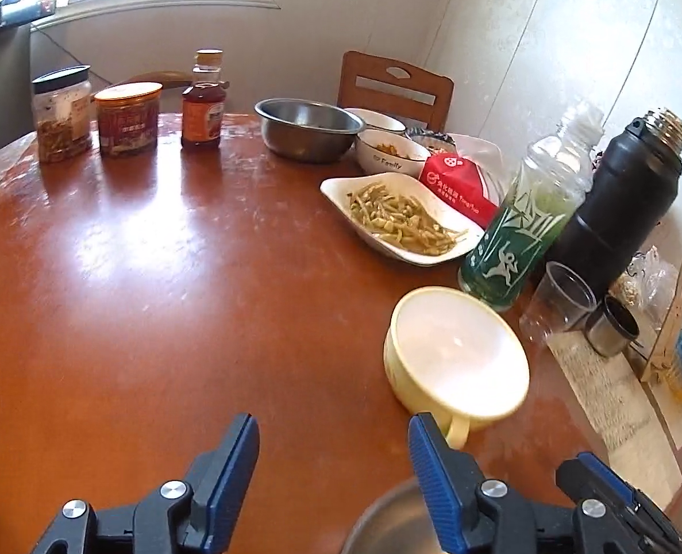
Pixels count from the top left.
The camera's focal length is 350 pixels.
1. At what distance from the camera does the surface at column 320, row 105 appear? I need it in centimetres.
55.4 centimetres.
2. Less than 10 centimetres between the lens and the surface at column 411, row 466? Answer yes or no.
No.
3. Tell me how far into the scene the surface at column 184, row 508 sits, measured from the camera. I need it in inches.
2.5 inches.
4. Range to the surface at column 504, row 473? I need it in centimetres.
21.2 centimetres.
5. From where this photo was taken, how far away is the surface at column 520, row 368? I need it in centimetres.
23.3 centimetres.
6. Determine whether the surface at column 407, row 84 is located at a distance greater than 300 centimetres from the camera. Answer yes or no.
No.
